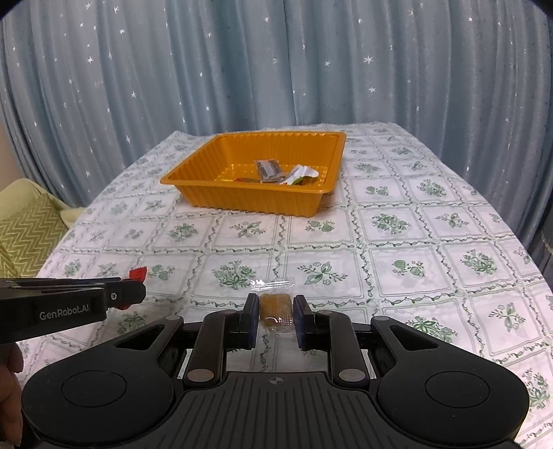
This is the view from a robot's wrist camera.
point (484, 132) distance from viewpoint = 700 mm
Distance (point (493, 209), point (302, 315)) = 425 mm
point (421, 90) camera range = 697 mm
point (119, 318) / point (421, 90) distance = 1034 mm
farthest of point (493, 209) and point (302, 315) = Point (493, 209)
